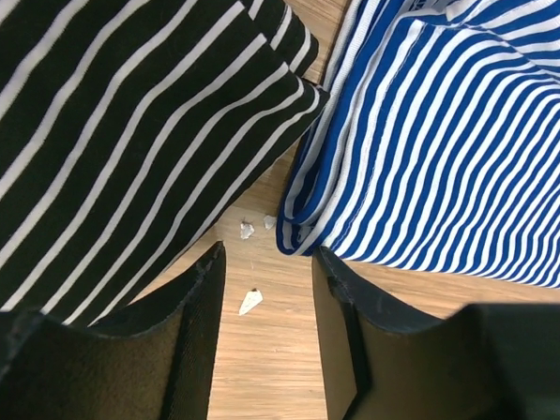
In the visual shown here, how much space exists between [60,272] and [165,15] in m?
0.077

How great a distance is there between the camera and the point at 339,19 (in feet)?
0.414

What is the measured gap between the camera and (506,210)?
0.638 feet

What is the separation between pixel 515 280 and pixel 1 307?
0.260 meters

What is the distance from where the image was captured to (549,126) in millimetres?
172

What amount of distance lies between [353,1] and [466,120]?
73 mm

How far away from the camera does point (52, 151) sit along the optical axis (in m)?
0.093

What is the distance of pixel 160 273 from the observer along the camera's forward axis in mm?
130

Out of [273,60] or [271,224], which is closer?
[273,60]

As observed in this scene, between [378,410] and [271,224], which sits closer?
[378,410]

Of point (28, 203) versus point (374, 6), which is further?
point (374, 6)

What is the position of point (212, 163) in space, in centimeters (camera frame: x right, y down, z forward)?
(-2.2, -1.5, 11.9)

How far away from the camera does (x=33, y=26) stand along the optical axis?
0.265 ft

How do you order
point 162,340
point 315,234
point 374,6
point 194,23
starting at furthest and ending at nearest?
1. point 315,234
2. point 374,6
3. point 194,23
4. point 162,340

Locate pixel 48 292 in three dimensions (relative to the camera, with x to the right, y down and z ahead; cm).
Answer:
(-6.9, 2.5, 10.8)

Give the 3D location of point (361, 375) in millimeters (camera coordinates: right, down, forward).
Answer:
(16, 32, 71)

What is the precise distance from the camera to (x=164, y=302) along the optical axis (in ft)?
0.286

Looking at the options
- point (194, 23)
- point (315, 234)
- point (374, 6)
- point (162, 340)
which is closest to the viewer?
point (162, 340)

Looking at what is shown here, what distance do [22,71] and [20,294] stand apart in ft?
0.205

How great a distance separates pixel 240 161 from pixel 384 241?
8.4 cm

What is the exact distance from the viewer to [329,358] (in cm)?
10.8

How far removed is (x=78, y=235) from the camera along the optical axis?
4.09 inches
